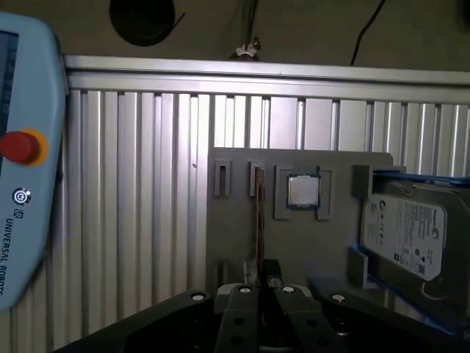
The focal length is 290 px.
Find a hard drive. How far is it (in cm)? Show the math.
Position in the image: (415, 229)
Endpoints: (415, 176), (415, 304)
Size in pixels = 304 - 176 = 128 px
True size ≈ 10.4 cm
Distance = focal length * true size / size in pixels = 290 * 10.4 / 128 = 23.6 cm
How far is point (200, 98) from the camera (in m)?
0.317
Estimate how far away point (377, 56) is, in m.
1.132
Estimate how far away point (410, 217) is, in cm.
24.1
